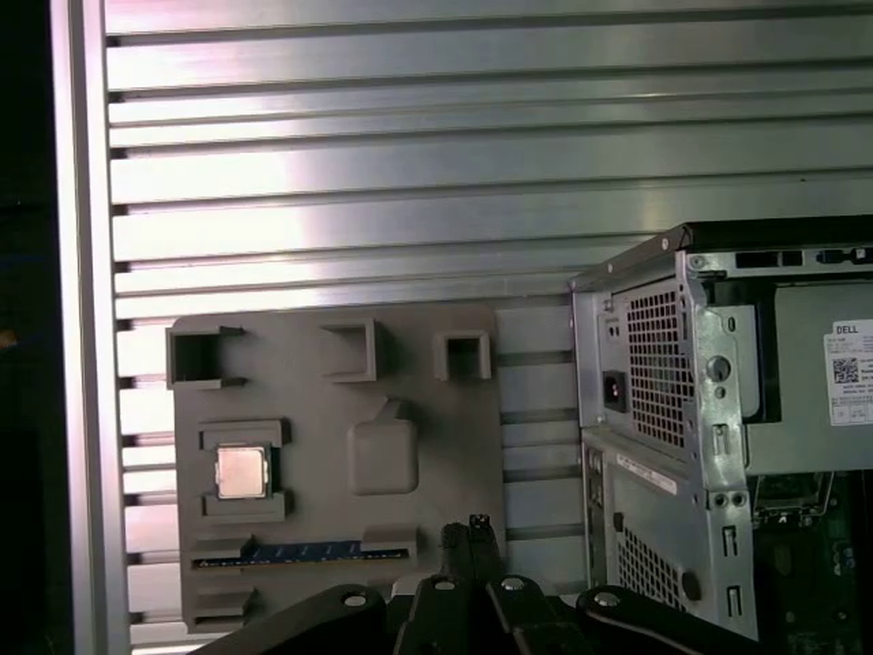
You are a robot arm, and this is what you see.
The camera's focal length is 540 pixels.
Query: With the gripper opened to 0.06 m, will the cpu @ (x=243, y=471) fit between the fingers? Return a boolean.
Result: True
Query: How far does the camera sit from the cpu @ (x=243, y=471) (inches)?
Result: Around 13.7 in.
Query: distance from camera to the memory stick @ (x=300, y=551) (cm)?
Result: Around 34.8 cm.
